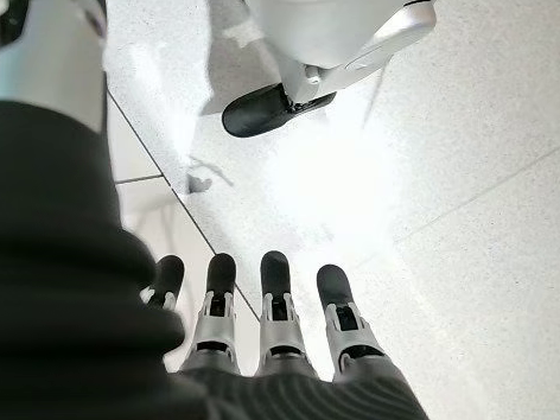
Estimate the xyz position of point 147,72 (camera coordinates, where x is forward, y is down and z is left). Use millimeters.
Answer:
(558, -216, 208)

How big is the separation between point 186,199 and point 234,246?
0.347ft

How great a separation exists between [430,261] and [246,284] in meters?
0.297

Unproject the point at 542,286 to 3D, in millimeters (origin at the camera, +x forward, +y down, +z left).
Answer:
(674, 120, -413)

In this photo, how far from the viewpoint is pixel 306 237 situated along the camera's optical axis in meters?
0.603

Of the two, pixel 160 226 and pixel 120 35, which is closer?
pixel 160 226

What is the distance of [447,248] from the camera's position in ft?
2.124

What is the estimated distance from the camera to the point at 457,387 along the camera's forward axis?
63.4 cm

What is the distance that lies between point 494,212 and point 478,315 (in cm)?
16.4

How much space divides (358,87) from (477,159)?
0.719 feet

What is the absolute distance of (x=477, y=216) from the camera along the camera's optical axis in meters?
0.650

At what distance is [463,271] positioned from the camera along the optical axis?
65.3 cm

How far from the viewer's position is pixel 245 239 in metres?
0.590

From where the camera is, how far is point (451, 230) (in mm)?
646

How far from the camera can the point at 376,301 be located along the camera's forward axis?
618mm

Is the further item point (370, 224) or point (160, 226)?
point (370, 224)

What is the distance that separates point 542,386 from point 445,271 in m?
0.226

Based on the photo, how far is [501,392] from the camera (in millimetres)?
643

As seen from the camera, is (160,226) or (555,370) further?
(555,370)

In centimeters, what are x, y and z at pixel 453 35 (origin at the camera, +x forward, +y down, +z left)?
(61.0, -27.0, -26.2)

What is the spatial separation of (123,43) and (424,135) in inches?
19.45
